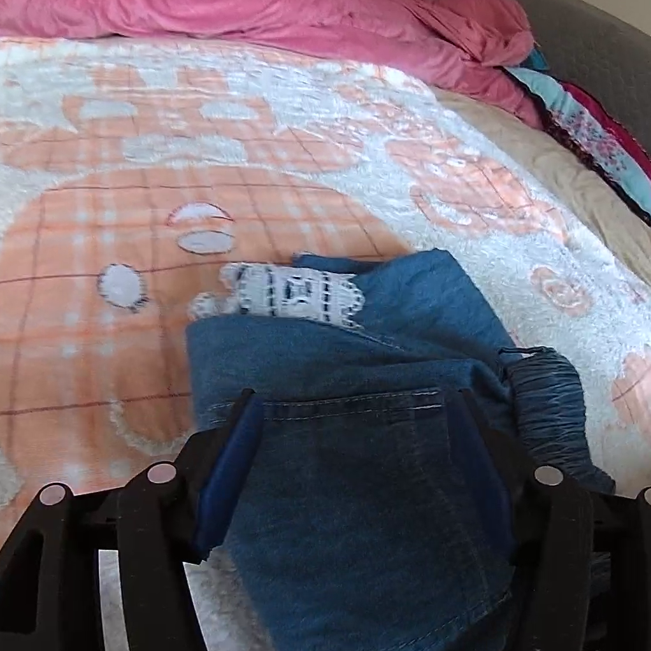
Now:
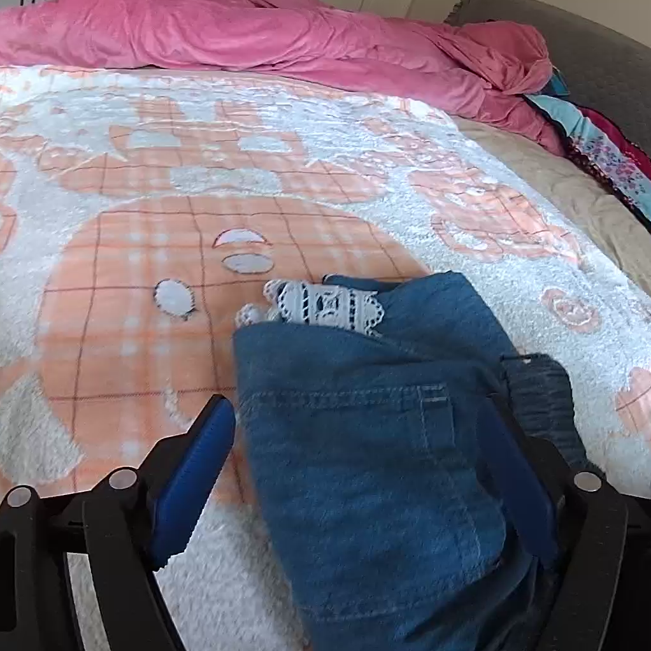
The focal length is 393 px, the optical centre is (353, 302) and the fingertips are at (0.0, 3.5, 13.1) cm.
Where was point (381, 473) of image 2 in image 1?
[367, 502]
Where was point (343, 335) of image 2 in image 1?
[315, 328]
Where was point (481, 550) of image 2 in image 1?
[488, 586]
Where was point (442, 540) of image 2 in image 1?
[443, 581]
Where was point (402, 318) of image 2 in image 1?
[384, 305]
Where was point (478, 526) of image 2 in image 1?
[483, 561]
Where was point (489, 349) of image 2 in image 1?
[482, 339]
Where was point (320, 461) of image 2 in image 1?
[293, 490]
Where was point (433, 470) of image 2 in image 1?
[428, 495]
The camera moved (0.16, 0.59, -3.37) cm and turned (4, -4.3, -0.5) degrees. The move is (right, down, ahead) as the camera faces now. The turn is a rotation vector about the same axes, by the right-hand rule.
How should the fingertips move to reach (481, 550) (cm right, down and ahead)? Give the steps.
Match in image 1: (488, 586)
Lens distortion: too large to triangulate
Depth ≈ 12.1 cm
Right of the camera ≈ 4.9 cm
Down from the camera ≈ 9.3 cm
From the fingertips = (right, down, depth) - fingertips = (4.9, 9.3, 12.1) - (0.0, 3.5, 13.1) = (4.9, 5.8, -1.0) cm
Would the fingertips close on that exact spot? no
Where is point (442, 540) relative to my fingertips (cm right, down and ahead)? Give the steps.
Match in image 1: (443, 581)
Lens distortion: too large to triangulate
Depth ≈ 12.3 cm
Right of the camera ≈ 3.3 cm
Down from the camera ≈ 8.8 cm
From the fingertips = (right, down, depth) - fingertips = (3.3, 8.8, 12.3) - (0.0, 3.5, 13.1) = (3.3, 5.3, -0.8) cm
Would the fingertips close on that exact spot? no
